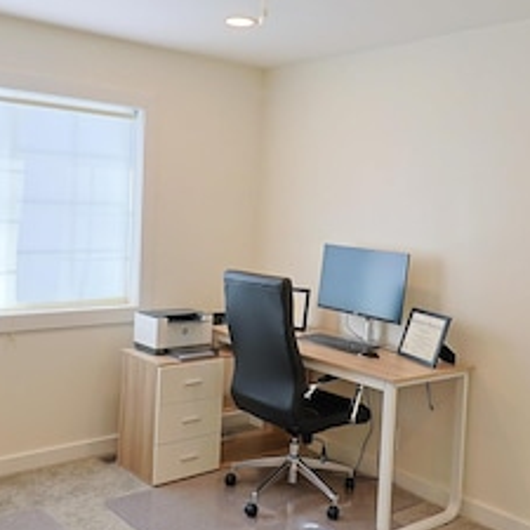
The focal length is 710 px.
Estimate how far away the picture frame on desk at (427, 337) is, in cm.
343.9
